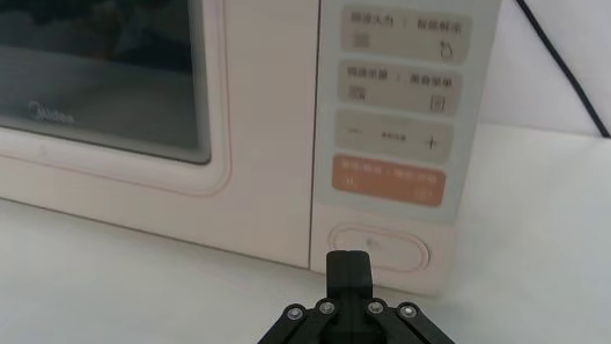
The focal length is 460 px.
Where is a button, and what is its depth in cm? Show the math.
Pixel: (400, 253)
Edge pixels: (328, 238), (428, 257)
Span in the image = sqrt((428 - 328)^2 + (257 - 238)^2) = 102 px
Actual span: about 5.7 cm
Distance = focal length * actual span / span in the image = 460 * 5.7 / 102 = 25.7 cm
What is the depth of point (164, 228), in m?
0.304
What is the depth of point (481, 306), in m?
0.276
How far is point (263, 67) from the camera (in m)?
0.232
